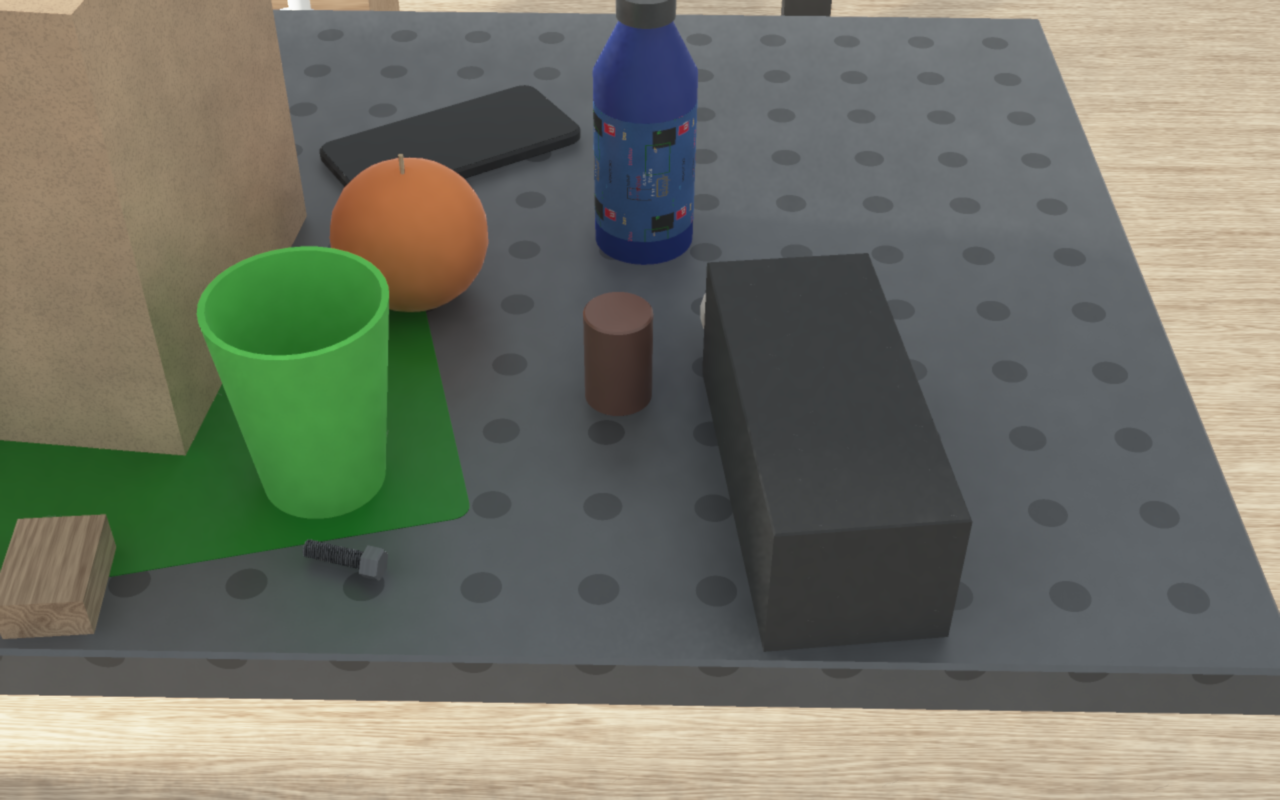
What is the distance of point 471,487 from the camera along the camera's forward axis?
68.1 centimetres

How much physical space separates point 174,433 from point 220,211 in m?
0.109

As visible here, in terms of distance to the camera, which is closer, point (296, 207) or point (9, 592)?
point (9, 592)

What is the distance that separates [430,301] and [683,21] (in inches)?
14.68

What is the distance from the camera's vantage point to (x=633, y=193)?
784 mm

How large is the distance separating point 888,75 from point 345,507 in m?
0.498

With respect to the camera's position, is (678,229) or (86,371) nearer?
(86,371)

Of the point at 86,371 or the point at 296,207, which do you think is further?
the point at 296,207

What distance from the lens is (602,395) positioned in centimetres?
71.2

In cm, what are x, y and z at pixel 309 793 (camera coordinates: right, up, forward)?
(-35.4, -42.2, 161.3)

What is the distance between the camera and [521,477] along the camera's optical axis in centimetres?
68.6

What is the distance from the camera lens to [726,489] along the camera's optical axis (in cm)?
68.1

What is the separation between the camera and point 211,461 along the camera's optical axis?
692mm

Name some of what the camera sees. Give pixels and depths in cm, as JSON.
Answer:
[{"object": "cylinder", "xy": [618, 353], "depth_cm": 69.3}, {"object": "block", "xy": [55, 576], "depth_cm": 61.1}]

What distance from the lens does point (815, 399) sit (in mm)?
624

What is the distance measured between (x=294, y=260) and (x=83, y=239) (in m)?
0.086

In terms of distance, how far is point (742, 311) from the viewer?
26.37 inches

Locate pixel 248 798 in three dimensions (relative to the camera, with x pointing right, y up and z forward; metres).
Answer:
(-0.418, -0.426, 1.608)
